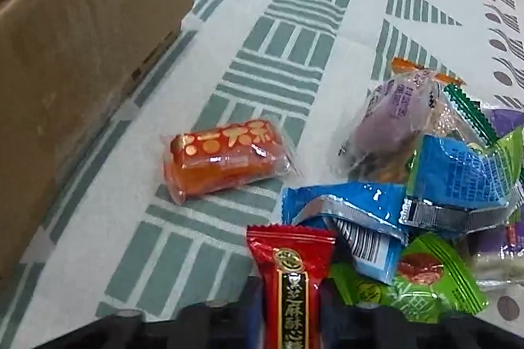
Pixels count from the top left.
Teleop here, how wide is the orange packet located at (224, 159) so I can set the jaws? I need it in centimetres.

2.9 cm

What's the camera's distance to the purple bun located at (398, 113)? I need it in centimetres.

17.8 cm

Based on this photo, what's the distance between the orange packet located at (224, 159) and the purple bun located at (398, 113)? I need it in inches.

3.2 in

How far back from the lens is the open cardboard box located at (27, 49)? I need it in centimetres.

10.3 cm

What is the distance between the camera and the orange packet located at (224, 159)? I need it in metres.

0.173 m

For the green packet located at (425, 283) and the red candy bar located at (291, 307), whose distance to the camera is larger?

the green packet

